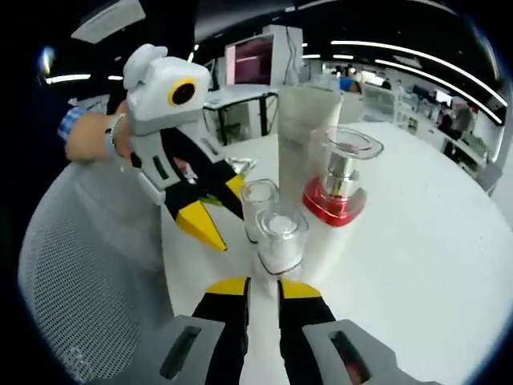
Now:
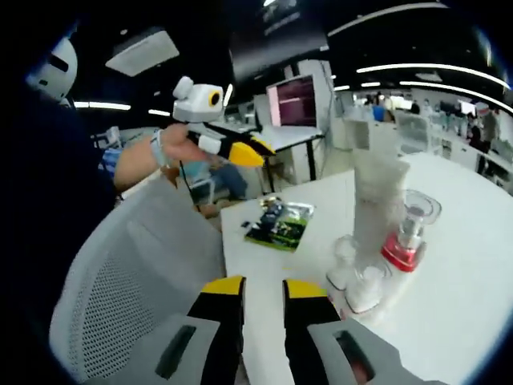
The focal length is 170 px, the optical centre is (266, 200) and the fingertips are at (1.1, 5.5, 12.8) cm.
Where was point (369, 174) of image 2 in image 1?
[295, 108]
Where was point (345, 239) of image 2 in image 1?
[260, 183]
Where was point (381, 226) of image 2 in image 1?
[304, 170]
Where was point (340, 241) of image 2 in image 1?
[253, 185]
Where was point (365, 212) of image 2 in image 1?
[290, 157]
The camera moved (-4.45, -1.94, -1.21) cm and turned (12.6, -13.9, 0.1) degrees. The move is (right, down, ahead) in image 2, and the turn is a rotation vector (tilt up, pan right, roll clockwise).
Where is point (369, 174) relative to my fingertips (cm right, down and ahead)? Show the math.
Match in image 1: (295, 108)
Lens distortion: too large to triangulate
Depth ≈ 13.3 cm
Right of the camera ≈ 9.4 cm
Down from the camera ≈ -2.4 cm
Offset = (right, down, depth) - fingertips = (9.4, -2.4, 13.3) - (1.1, 5.5, 12.8) = (8.3, -7.9, 0.5) cm
Between the fingers? no
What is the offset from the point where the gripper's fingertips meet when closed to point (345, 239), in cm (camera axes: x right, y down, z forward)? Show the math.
Match in image 1: (260, 183)
Lens distortion: too large to triangulate
Depth ≈ 13.8 cm
Right of the camera ≈ 7.1 cm
Down from the camera ≈ 3.5 cm
Offset = (right, down, depth) - fingertips = (7.1, 3.5, 13.8) - (1.1, 5.5, 12.8) = (6.0, -2.0, 1.0) cm
Between the fingers? no
